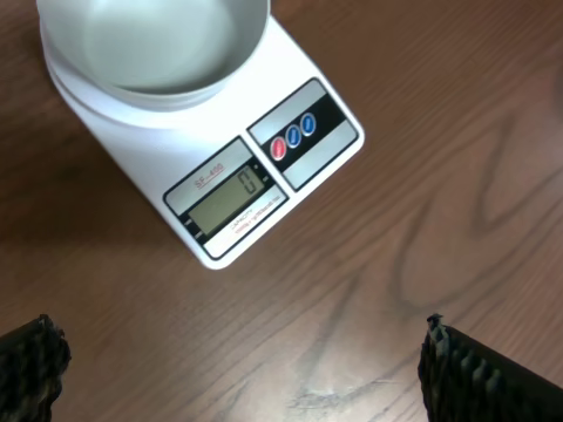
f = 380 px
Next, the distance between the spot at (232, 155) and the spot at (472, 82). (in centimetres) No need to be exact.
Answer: The distance is about 22 centimetres.
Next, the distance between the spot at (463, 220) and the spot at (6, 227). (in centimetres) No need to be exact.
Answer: The distance is about 33 centimetres.
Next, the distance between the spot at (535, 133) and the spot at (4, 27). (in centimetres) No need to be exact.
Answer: The distance is about 43 centimetres.
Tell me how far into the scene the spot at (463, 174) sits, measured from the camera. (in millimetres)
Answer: About 320 millimetres from the camera.
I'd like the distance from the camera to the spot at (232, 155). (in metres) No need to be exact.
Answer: Around 0.25 metres.
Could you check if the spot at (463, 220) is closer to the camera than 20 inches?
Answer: yes
